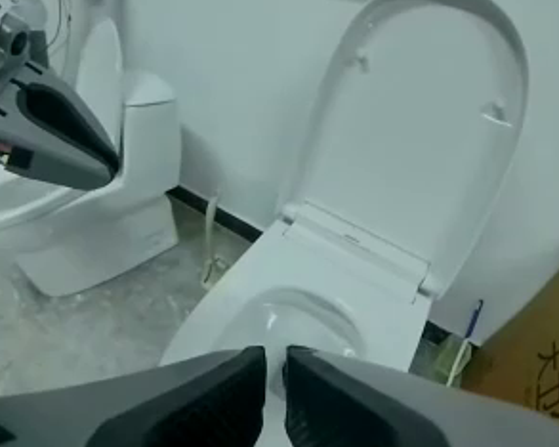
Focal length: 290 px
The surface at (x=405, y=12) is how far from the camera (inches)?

Approx. 15.9 inches

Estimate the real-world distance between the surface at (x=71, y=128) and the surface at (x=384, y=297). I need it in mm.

Approx. 538 millimetres

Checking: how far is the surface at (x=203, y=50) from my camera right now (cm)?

Approx. 85.7 centimetres

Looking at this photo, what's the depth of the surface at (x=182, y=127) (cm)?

Approx. 109.2 centimetres

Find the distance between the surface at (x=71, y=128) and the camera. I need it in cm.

Approx. 20.4 centimetres

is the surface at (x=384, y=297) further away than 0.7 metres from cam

No

